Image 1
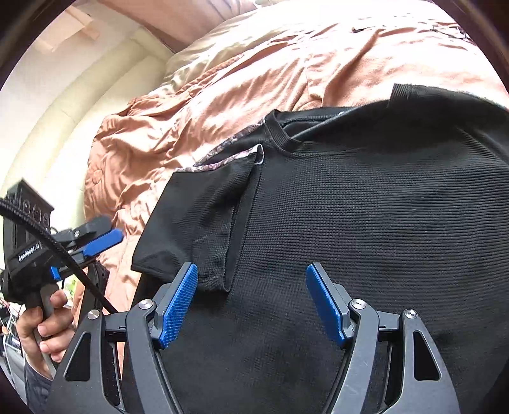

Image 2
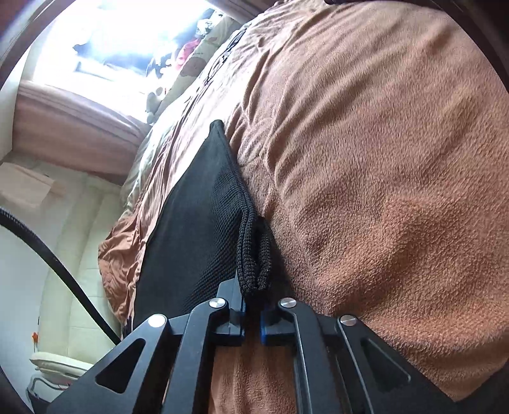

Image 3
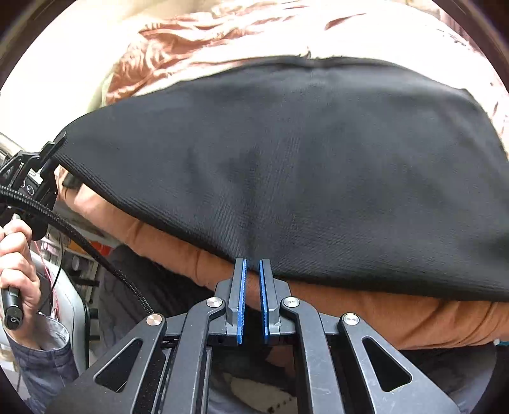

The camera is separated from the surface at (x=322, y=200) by 141 mm.
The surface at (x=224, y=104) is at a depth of 198 mm.
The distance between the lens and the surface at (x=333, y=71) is 215 mm.
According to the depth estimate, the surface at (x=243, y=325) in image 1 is 173 mm from the camera.
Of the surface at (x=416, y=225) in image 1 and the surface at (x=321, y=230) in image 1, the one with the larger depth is the surface at (x=321, y=230) in image 1.
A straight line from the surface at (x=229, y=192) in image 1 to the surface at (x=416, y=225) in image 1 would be 207 mm long.
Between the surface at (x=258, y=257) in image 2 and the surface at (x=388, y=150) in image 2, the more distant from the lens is the surface at (x=258, y=257) in image 2.
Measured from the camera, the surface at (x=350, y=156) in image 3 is 150 mm away.
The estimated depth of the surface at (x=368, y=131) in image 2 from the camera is 98 mm.
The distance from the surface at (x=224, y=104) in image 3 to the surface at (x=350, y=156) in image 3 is 144 mm.
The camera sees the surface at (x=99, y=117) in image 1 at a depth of 725 mm.
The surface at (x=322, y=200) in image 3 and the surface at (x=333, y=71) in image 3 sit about 218 mm from each other.
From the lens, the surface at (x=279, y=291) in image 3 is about 90 mm away.
